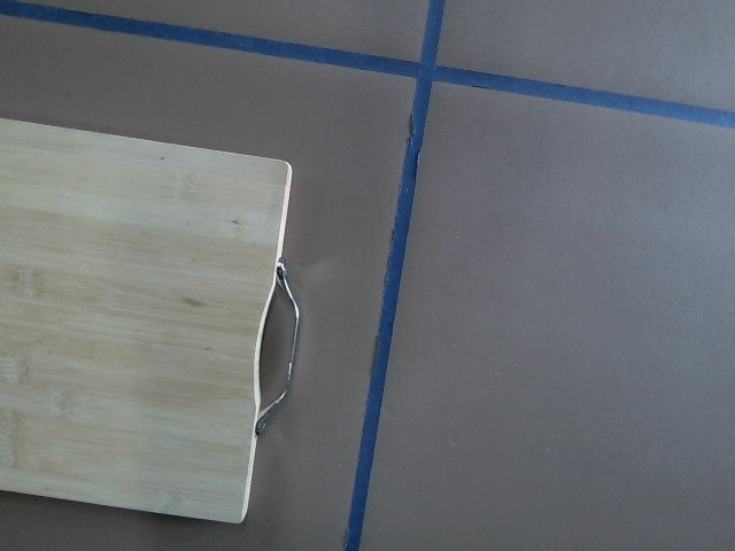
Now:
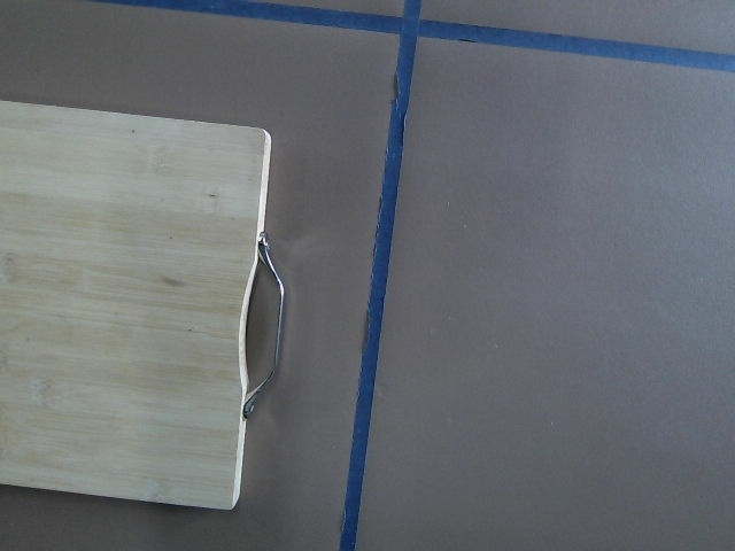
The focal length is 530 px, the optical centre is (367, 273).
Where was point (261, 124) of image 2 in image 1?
[283, 156]
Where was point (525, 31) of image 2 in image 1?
[533, 80]
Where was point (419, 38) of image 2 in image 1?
[434, 82]
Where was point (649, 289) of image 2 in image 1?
[641, 324]
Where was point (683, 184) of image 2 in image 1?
[675, 227]
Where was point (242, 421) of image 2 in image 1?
[254, 438]
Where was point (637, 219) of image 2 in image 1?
[632, 258]
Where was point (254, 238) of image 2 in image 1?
[273, 263]
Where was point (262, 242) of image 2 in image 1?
[280, 268]
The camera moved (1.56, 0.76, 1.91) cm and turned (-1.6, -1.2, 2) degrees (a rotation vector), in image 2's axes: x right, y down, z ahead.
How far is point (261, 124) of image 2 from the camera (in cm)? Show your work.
Same point in image 1: (283, 156)
Lens distortion: small
Without the rotation = (283, 156) rotated by (1.6, 1.2, -2) degrees = (290, 144)
Parallax in x = 290 - 261 = 29 px
Pixels from centre = 290 - 367 = -77 px
Depth = (focal length * move right - pixels from centre * move ahead) / parallax = (530 * 1.56 - (-77) * 1.91) / 29 = (826.8 - (-147.07)) / 29 = 973.87 / 29 = 33.6 cm
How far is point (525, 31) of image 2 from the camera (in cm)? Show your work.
Same point in image 1: (533, 80)
Lens distortion: small
Without the rotation = (533, 80) rotated by (1.6, 1.2, -2) degrees = (540, 56)
Parallax in y = 56 - 31 = 25 px
Pixels from centre = 56 - 273 = -217 px
Depth = (focal length * move down - pixels from centre * move ahead) / parallax = (530 * 0.76 - (-217) * 1.91) / 25 = (402.8 - (-414.47)) / 25 = 817.27 / 25 = 32.7 cm
